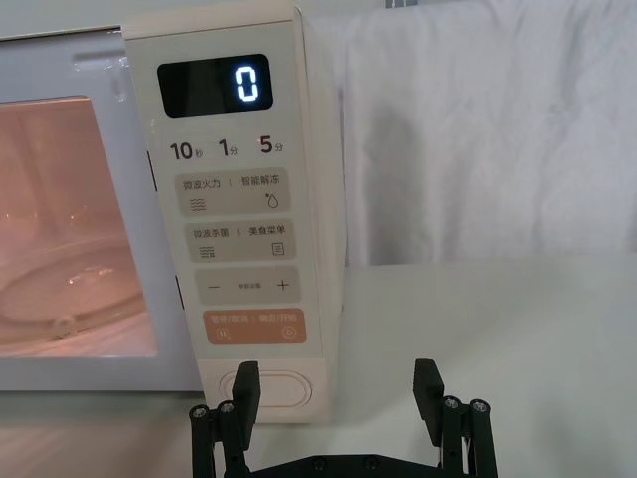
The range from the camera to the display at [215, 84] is 7 in.
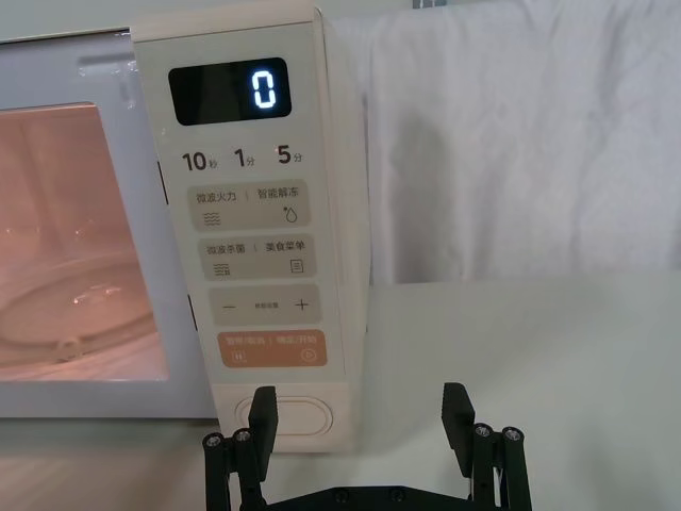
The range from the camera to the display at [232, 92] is 7 in.
